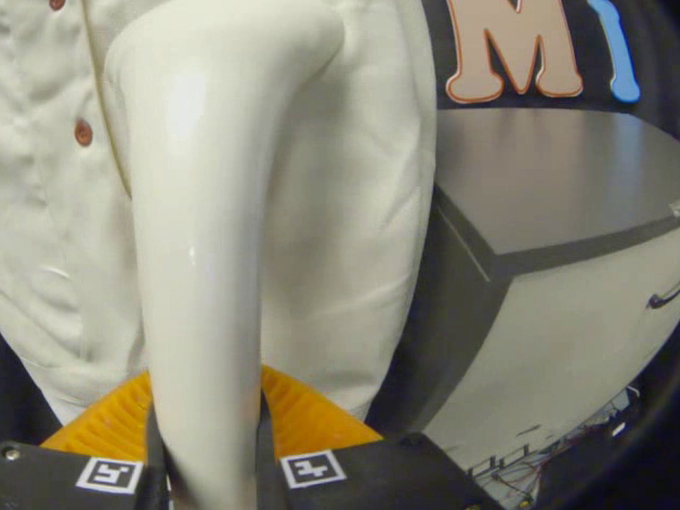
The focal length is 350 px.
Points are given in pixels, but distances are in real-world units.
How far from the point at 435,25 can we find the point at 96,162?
481 millimetres

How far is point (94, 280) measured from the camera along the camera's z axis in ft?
0.582

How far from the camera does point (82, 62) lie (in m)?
0.115

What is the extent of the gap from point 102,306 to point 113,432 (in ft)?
0.476

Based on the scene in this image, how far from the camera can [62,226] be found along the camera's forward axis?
0.161m

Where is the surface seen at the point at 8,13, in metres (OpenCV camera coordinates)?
(-0.170, -0.162, 0.084)

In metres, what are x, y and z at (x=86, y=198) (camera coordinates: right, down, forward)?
(-0.134, -0.034, 0.152)

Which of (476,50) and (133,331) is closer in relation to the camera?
(133,331)

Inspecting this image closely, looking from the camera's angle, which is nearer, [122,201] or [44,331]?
[122,201]

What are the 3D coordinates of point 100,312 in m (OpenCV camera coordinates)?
(-0.151, 0.047, 0.189)

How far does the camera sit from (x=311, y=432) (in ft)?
0.295

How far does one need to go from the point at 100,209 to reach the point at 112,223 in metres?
0.011

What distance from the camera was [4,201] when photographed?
0.495ft

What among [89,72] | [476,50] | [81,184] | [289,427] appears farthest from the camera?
[476,50]

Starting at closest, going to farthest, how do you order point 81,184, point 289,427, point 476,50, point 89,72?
1. point 289,427
2. point 89,72
3. point 81,184
4. point 476,50

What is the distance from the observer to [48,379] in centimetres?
23.1

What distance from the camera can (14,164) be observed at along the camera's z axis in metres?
0.138

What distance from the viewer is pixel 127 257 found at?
17.1 centimetres

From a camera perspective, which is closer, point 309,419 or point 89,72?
point 309,419

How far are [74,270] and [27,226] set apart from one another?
49mm

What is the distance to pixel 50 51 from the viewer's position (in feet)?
0.353

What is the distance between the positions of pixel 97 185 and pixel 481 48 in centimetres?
53.4

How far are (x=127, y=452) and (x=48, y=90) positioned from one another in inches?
7.78
